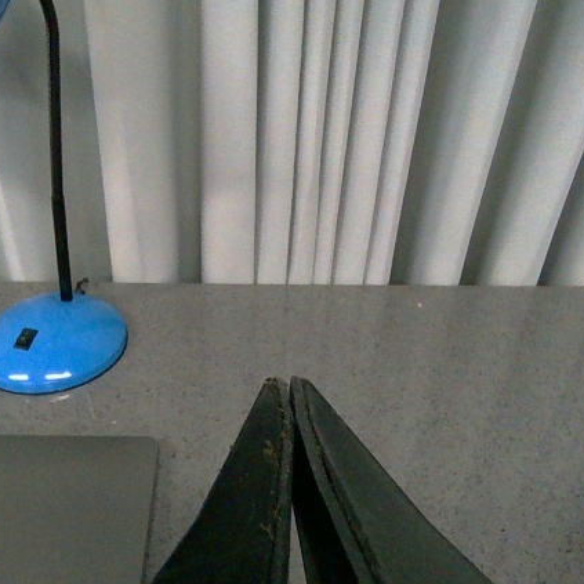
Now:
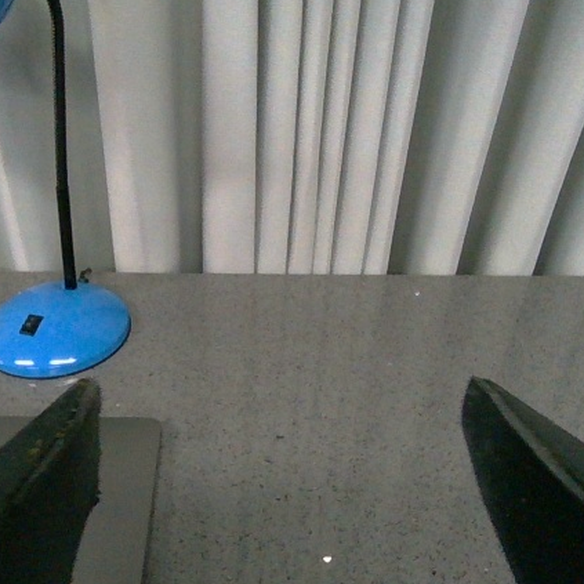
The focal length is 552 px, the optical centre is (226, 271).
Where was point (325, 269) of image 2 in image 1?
[326, 280]
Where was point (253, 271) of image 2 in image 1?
[252, 281]
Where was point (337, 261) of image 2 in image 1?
[338, 271]
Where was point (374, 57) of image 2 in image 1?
[377, 65]
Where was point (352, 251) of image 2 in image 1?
[354, 261]
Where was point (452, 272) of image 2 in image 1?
[455, 283]
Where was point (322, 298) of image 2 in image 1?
[323, 310]
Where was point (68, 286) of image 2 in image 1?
[64, 298]
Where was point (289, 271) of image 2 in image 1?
[289, 281]
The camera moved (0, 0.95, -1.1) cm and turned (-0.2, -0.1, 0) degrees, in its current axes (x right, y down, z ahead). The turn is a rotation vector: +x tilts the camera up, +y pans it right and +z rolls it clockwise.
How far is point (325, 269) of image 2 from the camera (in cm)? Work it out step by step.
In image 1: (326, 280)
Lens distortion: small
Without the rotation = (326, 280) rotated by (0.2, 0.1, 0) degrees = (327, 278)
Disparity in y = 278 - 269 = 9 px, too small to triangulate
Depth by eye ≈ 63.5 cm
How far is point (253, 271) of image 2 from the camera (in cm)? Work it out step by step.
In image 1: (252, 281)
Lens distortion: small
Without the rotation = (252, 281) rotated by (0.2, 0.1, 0) degrees = (253, 279)
Disparity in y = 279 - 271 = 8 px, too small to triangulate
Depth by eye ≈ 63.6 cm
